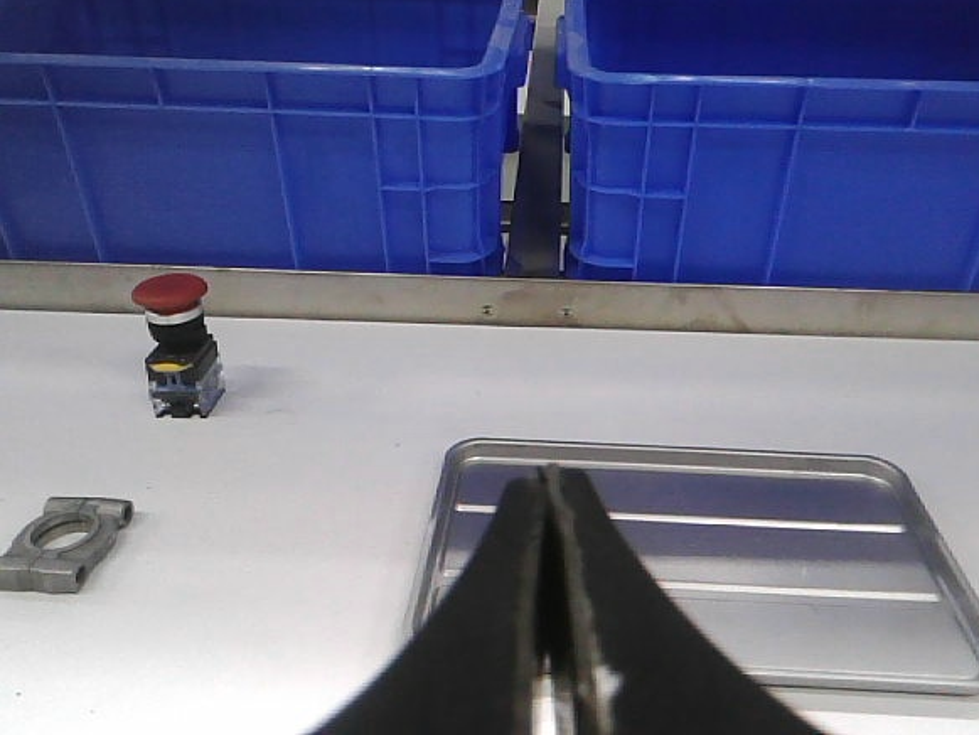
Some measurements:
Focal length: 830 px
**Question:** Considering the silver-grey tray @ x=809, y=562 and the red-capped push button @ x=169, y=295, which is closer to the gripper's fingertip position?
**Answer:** The silver-grey tray

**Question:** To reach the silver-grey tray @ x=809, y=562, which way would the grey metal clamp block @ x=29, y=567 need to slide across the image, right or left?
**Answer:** Right

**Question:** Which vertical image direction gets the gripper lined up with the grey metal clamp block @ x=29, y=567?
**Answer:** Down

